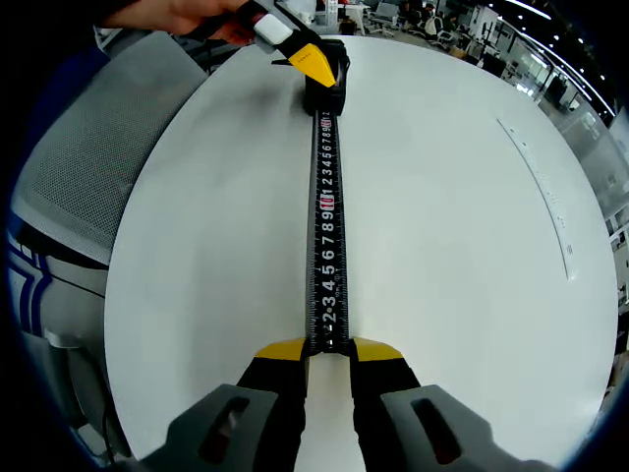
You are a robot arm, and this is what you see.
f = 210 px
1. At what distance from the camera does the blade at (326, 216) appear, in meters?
It's 0.141m away.
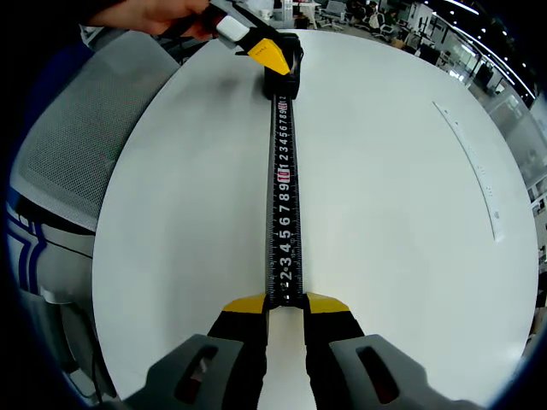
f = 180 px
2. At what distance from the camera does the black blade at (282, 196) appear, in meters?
It's 0.137m away.
